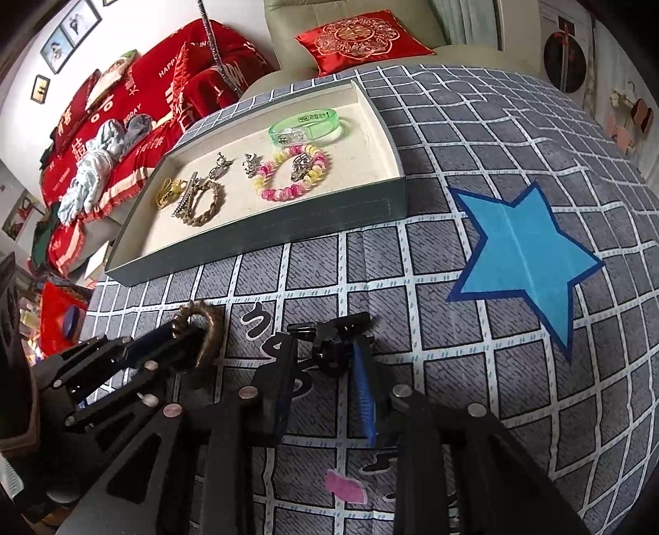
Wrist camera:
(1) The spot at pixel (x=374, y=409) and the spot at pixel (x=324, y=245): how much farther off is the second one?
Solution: About 3.6 inches.
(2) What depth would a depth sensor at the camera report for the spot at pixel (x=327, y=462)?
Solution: About 4.1 inches.
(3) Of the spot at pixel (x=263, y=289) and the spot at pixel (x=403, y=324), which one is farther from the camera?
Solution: The spot at pixel (x=263, y=289).
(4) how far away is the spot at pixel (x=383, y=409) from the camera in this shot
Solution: About 2.9 inches.
